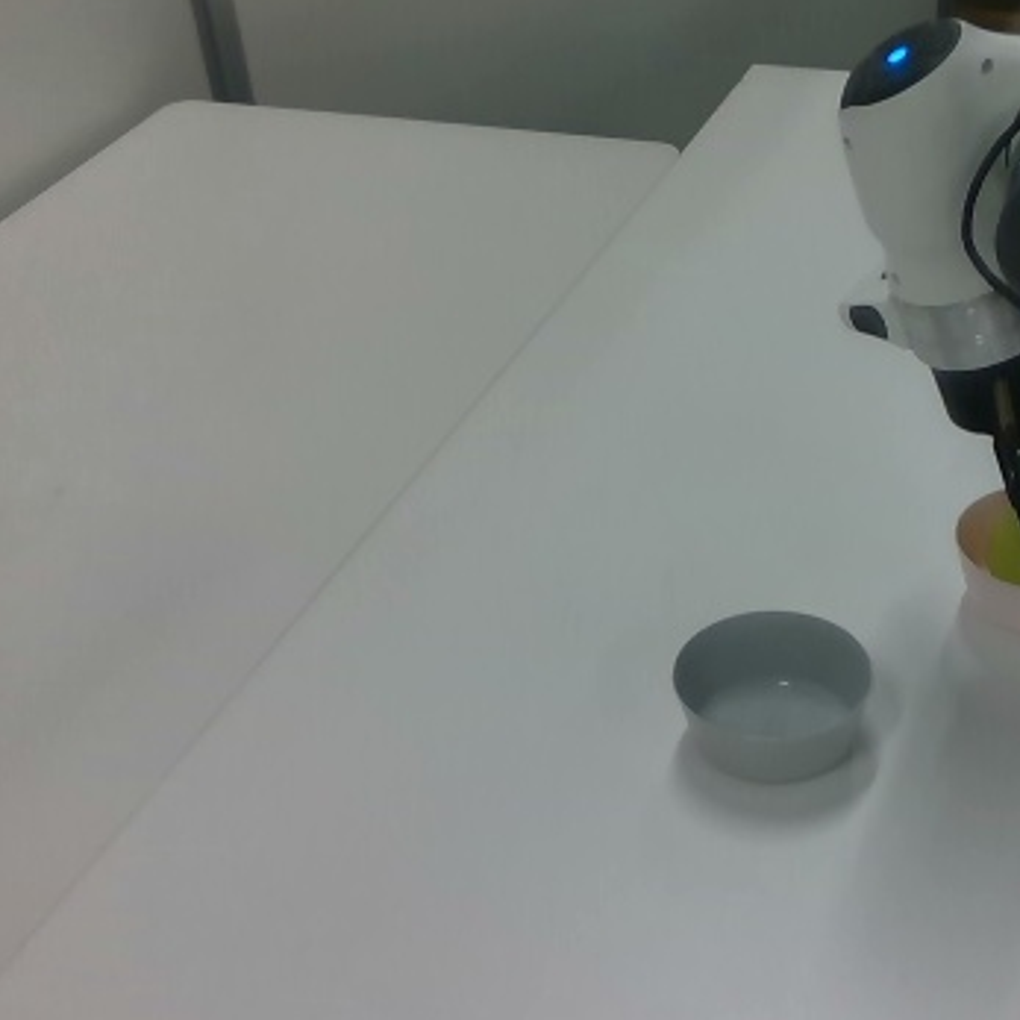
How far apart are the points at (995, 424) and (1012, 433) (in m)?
0.012
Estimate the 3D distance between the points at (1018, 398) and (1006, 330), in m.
0.051
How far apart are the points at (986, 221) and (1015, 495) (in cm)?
16.7
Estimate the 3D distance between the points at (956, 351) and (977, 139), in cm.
12.5
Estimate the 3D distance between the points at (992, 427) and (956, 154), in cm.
18.1
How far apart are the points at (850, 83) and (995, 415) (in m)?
0.212
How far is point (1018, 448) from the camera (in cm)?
103.8
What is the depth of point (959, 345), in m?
0.989
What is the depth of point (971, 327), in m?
0.979
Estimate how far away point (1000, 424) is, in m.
1.029
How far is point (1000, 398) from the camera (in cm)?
101.7
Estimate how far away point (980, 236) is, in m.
0.947
